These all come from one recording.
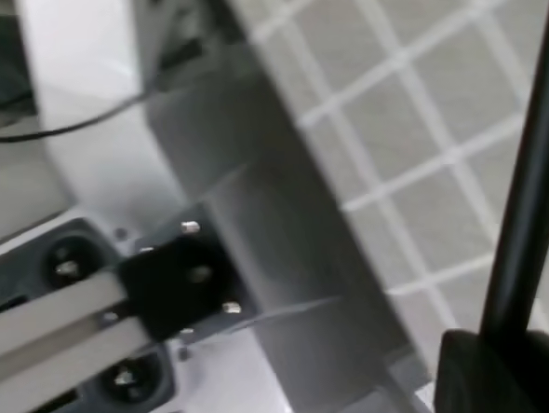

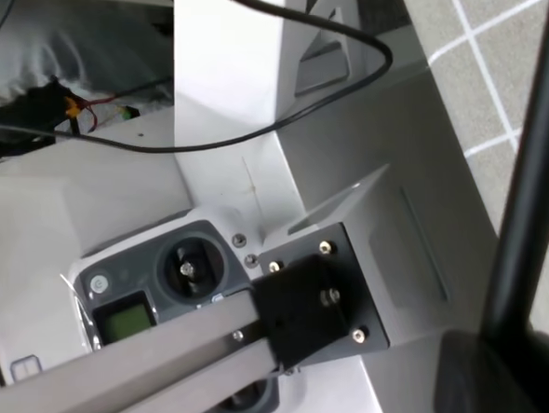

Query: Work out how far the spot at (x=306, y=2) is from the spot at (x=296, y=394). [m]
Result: Somewhere around 0.292 metres.
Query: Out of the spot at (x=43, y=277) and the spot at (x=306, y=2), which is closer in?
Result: The spot at (x=306, y=2).
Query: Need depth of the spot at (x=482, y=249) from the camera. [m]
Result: Close to 0.547 metres.
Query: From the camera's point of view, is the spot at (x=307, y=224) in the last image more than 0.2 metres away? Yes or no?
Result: Yes
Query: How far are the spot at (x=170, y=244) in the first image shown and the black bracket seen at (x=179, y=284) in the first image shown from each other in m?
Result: It comes to 0.025 metres.
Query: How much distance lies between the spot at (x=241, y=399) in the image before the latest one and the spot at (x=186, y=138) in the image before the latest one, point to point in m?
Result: Roughly 0.233 metres in a straight line.
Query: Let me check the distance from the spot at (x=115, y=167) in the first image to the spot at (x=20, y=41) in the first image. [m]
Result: That's roughly 0.774 metres.
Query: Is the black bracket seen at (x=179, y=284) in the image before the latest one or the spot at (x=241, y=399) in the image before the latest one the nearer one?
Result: That would be the black bracket seen at (x=179, y=284) in the image before the latest one.
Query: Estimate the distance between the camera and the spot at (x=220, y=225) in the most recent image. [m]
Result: I'd estimate 0.438 metres.
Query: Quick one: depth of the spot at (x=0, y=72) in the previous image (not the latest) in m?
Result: Estimated at 1.069 metres.
